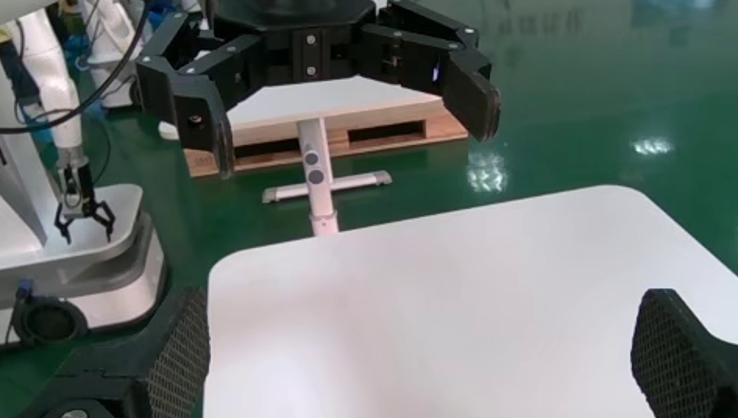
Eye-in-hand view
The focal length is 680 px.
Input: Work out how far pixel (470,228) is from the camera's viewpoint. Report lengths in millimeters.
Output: 883
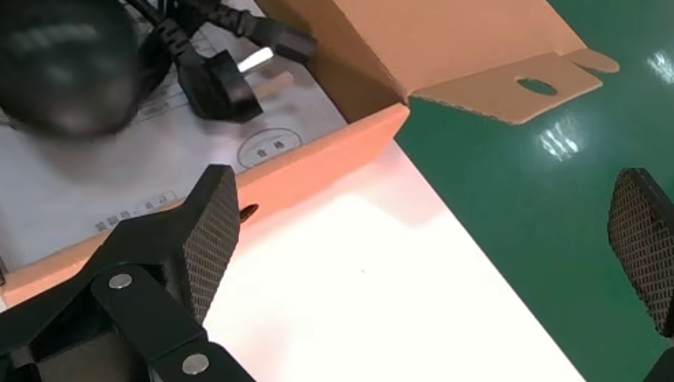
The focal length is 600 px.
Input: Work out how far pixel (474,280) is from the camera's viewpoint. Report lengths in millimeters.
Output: 313
